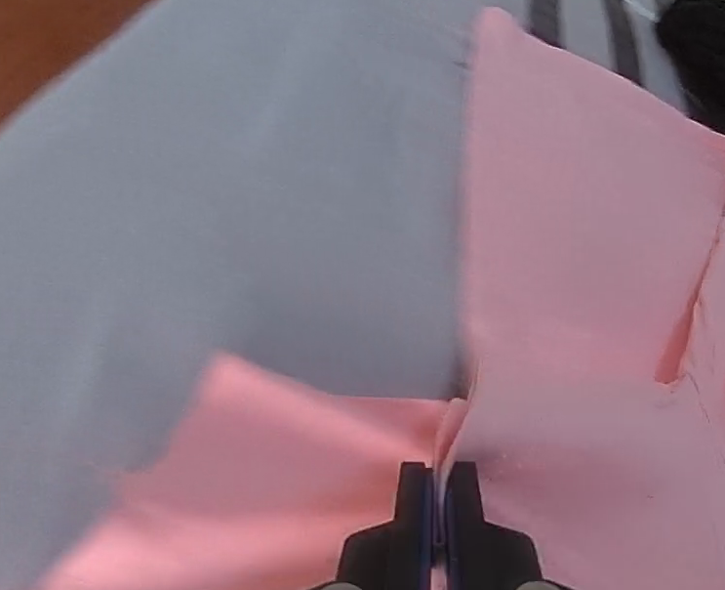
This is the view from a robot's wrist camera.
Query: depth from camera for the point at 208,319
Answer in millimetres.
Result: 286 millimetres
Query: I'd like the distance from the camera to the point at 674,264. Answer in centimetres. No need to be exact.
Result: 41 centimetres
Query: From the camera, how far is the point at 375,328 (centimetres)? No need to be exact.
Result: 31 centimetres
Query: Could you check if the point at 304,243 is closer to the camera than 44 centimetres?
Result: yes
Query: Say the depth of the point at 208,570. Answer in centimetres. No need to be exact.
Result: 21 centimetres
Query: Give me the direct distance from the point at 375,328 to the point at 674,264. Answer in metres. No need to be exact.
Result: 0.25 metres
